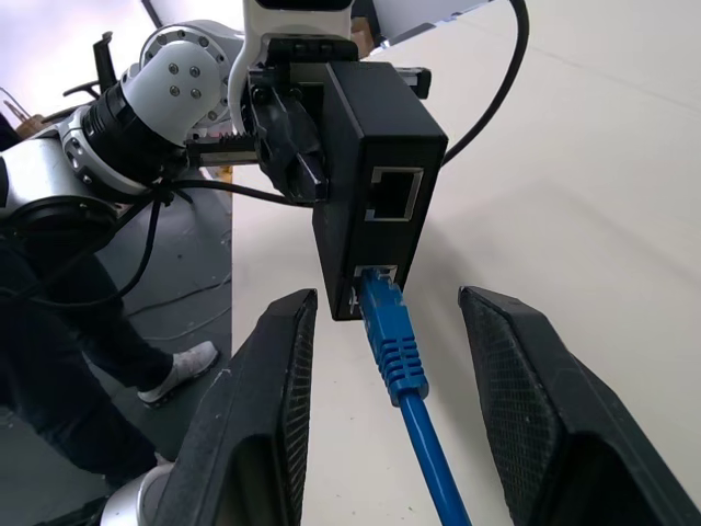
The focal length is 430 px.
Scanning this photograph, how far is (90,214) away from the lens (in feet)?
0.862

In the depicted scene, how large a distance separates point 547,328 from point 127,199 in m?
0.271

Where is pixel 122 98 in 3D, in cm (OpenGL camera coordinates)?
(-12.4, 9.2, -23.9)

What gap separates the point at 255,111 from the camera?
156mm

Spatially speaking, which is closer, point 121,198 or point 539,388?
point 539,388

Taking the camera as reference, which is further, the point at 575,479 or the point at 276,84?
the point at 276,84

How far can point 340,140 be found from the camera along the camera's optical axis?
0.110 metres

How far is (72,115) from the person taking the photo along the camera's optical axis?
0.843 feet

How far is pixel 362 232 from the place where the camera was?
111 millimetres

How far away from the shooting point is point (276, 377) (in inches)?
2.58

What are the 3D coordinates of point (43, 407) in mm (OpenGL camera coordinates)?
(-590, -282, -835)

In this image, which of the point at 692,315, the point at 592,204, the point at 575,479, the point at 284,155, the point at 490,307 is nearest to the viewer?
the point at 575,479

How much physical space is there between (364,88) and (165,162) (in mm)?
192

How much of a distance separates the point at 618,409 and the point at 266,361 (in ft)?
0.170

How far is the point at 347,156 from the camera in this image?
104 mm

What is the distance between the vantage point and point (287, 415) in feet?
0.202

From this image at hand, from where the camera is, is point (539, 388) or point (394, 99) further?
point (394, 99)

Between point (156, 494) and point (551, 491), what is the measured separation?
0.402 meters

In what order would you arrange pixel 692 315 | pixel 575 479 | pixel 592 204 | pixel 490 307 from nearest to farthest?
1. pixel 575 479
2. pixel 490 307
3. pixel 692 315
4. pixel 592 204

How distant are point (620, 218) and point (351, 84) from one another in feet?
0.751

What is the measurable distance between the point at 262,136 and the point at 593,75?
385 mm

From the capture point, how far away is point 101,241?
0.925 feet

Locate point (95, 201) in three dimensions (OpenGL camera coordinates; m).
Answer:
(-0.153, 0.038, -0.263)
